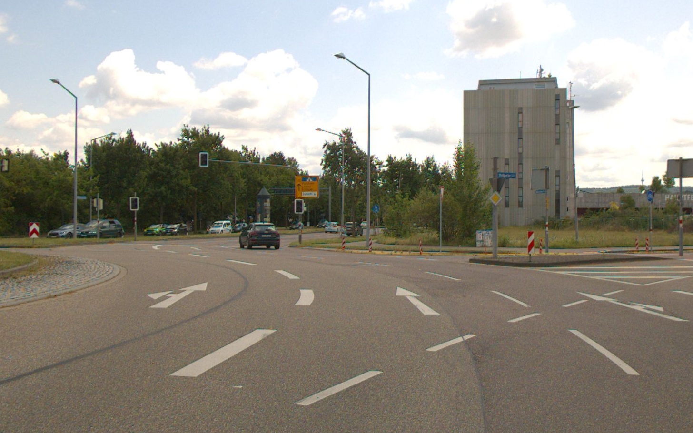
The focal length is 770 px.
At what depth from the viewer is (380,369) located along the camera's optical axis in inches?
292

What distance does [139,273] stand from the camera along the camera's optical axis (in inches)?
735

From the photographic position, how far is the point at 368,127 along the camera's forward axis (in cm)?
4377

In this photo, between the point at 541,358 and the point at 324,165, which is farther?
the point at 324,165

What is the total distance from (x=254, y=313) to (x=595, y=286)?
30.2 ft

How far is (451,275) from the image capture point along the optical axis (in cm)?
2016

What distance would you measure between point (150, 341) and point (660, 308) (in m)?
8.68

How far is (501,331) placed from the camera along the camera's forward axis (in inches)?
386

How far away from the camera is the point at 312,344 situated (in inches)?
339

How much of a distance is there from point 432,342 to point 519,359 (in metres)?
1.30

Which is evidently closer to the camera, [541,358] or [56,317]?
[541,358]

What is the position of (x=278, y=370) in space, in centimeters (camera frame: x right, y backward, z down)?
(-63, -716, 136)

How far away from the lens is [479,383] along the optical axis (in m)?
6.68

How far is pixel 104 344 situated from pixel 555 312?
686cm

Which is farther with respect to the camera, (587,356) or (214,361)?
(587,356)

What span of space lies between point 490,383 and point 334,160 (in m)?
70.8

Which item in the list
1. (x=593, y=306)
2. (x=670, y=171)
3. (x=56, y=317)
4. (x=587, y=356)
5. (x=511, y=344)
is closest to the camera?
(x=587, y=356)

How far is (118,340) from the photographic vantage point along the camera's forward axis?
8.73 metres

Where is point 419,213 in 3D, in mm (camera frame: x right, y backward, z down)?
(4871, -51223, -155)

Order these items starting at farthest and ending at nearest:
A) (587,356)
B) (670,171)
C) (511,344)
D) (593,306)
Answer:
(670,171), (593,306), (511,344), (587,356)

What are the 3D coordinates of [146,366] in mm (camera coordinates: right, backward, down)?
(-1879, -7413, 1345)

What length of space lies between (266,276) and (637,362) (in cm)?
1191

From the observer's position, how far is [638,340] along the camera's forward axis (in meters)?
9.25
